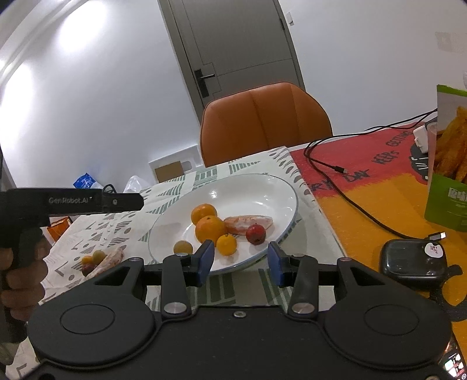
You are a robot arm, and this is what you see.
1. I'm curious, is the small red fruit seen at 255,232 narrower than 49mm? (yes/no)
yes
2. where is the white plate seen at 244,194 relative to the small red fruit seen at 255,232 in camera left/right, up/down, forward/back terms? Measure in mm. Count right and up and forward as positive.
[-11, 43, 95]
